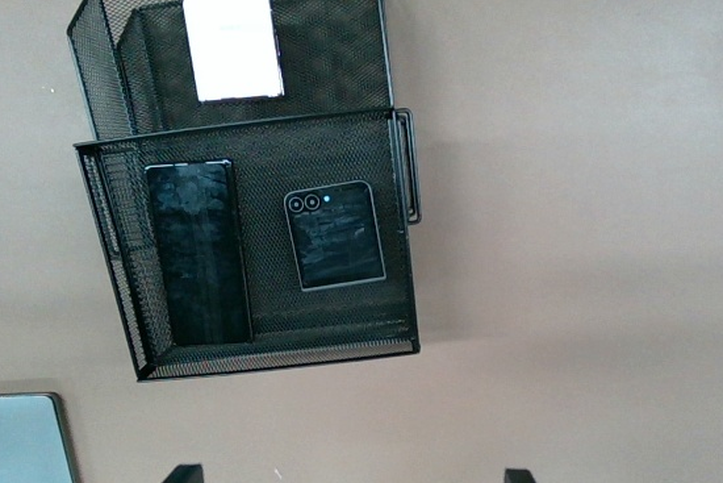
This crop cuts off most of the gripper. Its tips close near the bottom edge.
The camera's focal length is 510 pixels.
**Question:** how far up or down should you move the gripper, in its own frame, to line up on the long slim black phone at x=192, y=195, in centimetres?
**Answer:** It's 11.1 centimetres up.

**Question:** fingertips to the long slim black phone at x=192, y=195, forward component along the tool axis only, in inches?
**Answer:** I'd say 10.4 inches.

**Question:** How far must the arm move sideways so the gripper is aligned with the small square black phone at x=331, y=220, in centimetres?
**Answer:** I'd say 3.7 centimetres to the left.

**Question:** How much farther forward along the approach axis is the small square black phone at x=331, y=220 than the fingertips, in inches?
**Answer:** Around 10.7 inches to go.

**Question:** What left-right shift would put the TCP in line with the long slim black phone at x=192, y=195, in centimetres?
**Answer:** Estimate: 14.9 centimetres to the left.

